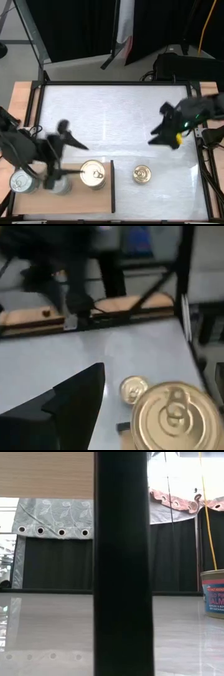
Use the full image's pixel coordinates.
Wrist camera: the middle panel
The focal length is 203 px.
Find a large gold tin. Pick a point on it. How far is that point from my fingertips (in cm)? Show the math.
Where the fingertips would meet: at (159, 375), depth ≈ 11.0 cm
Large gold tin: at (177, 415), depth ≈ 19.1 cm
Ahead = object depth - fingertip depth = 19.1 - 11.0 = 8.1 cm
Right of the fingertips ≈ 2.4 cm
Down from the fingertips ≈ 5.3 cm
Total distance = √(ahead² + right² + down²) = √(8.1² + 2.4² + 5.3²) = 10.0 cm
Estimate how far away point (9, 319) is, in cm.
83.5
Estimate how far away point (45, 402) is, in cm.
6.5
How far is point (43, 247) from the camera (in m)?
0.31
